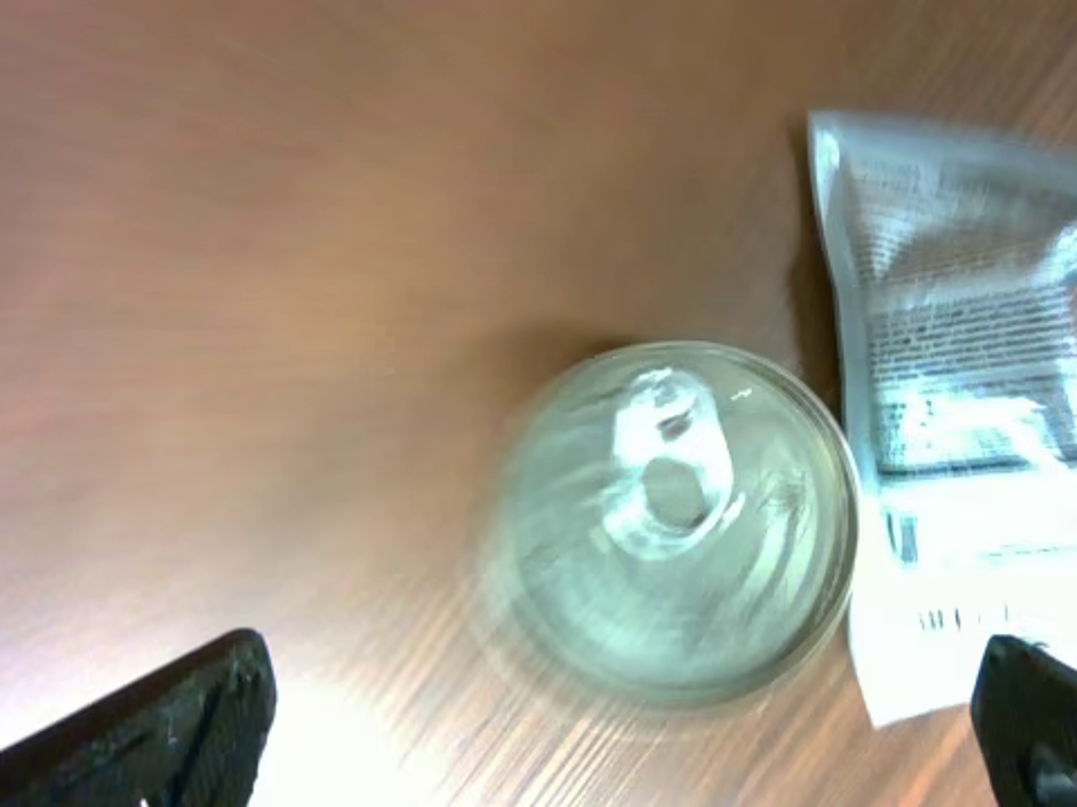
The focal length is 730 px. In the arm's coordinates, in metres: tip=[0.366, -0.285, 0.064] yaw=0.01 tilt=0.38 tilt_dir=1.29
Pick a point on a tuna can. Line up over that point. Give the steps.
Tuna can: at (678, 514)
Going straight down, the gripper lands at: (589, 533)
Gap right in the picture ~ 0.020 m
Gap up in the picture ~ 0.004 m
Picture right, in the arm's axes = (cos(yaw), sin(yaw)) = (cos(0.01), sin(0.01)) = (1.000, 0.010)
Picture up, in the arm's axes = (-sin(yaw), cos(yaw)) = (-0.010, 1.000)
Move = gap right * picture right + gap up * picture up = 0.020 * (1.000, 0.010) + 0.004 * (-0.010, 1.000) = (0.020, 0.004) m
New position = tip + move = (0.366, -0.285) + (0.020, 0.004) = (0.386, -0.281) m
Distance to move = sqrt(0.020**2 + 0.004**2) = 0.02040 m
Lined up before moving (within 0.02 m)? 0.02040 >= 0.02, so no
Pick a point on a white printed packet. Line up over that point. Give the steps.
White printed packet: at (1017, 536)
Going straight down, the gripper lands at: (589, 533)
Gap right in the picture ~ 0.098 m
Gap up in the picture ~ -0.001 m
Picture right, in the arm's axes = (cos(yaw), sin(yaw)) = (cos(0.01), sin(0.01)) = (1.000, 0.010)
Picture up, in the arm's axes = (-sin(yaw), cos(yaw)) = (-0.010, 1.000)
Move = gap right * picture right + gap up * picture up = 0.098 * (1.000, 0.010) + (-0.001) * (-0.010, 1.000) = (0.098, 0.000) m
New position = tip + move = (0.366, -0.285) + (0.098, 0.000) = (0.464, -0.285) m
Distance to move = sqrt(0.098**2 + 0.000**2) = 0.098 m
Lined up before moving (within 0.02 m)? 0.098 >= 0.02, so no
